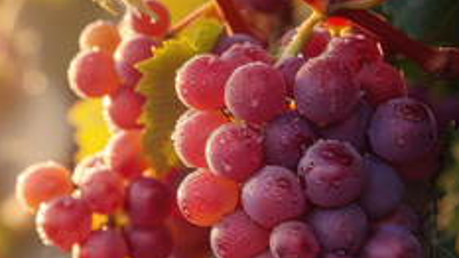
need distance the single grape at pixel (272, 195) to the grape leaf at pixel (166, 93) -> 81 mm.
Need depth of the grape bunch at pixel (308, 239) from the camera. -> 442 mm.
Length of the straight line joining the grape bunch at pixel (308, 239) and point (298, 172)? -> 23 mm.
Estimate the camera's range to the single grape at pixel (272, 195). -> 445 mm.
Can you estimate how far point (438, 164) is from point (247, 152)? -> 67 mm.
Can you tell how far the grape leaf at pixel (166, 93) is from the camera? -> 509 mm.
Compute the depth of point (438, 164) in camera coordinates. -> 461 mm.
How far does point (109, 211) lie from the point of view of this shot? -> 535 mm.
